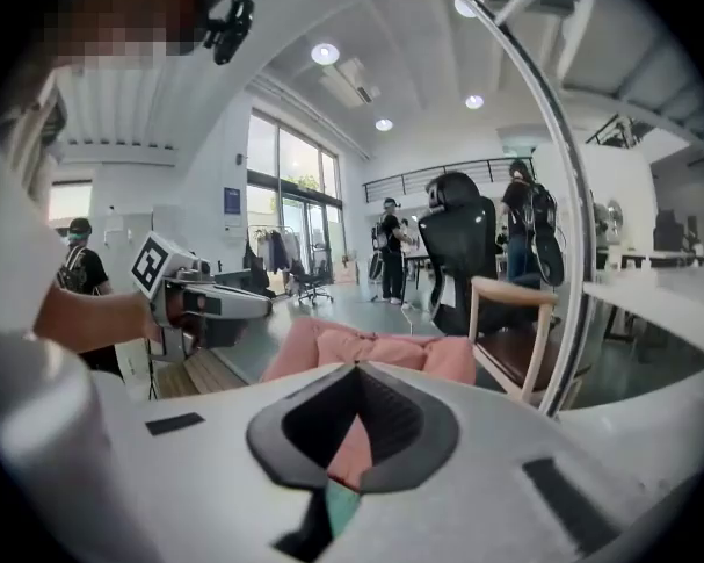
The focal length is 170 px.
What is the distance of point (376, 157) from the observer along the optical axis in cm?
566.6

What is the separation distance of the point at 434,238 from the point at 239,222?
3.075 m

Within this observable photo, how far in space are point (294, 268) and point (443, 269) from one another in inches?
119.77

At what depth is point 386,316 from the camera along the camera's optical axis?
225.1 cm

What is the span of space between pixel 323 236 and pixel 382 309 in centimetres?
333.0

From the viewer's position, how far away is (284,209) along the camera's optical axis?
12.756 ft

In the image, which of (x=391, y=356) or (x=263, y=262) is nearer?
(x=391, y=356)

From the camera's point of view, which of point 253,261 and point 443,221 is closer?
point 443,221

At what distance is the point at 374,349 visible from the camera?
0.508 m

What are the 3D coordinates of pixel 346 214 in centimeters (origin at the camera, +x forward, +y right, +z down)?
(575.1, -20.5, -230.8)

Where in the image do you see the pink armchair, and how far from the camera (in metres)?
(367, 349), 0.516 metres

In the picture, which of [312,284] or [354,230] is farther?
[354,230]

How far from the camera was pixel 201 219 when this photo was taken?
6.943 ft

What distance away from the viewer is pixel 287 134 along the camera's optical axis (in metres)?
3.671

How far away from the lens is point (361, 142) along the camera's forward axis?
539.4 cm

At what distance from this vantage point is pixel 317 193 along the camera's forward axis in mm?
4662

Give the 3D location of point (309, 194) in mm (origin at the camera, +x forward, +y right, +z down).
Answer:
(4410, -1182, -2372)

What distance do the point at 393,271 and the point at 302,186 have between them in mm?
3456
